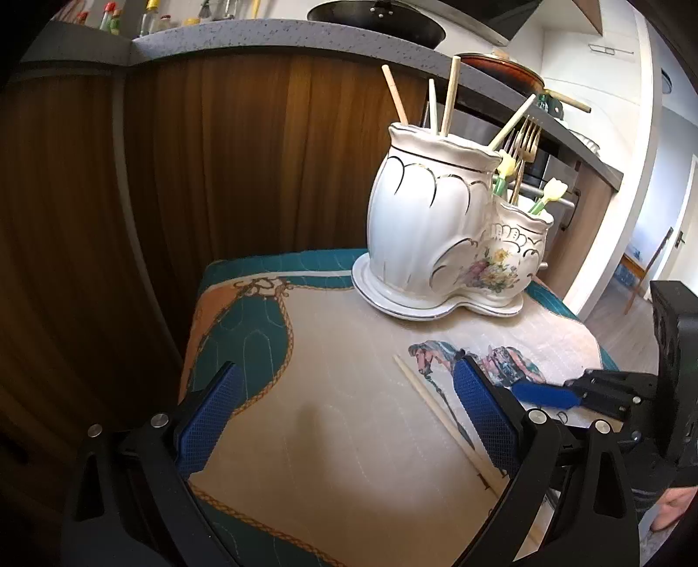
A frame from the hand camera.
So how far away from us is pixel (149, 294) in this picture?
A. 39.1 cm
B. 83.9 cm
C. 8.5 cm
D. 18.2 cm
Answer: A
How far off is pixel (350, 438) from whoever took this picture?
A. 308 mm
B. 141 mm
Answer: B
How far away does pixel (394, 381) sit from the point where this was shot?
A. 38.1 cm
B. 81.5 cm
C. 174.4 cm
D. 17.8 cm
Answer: D
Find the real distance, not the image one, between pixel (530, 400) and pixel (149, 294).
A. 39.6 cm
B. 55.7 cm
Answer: B
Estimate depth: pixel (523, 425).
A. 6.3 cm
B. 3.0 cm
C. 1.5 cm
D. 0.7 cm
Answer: A
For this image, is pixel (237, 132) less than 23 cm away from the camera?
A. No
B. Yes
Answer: A
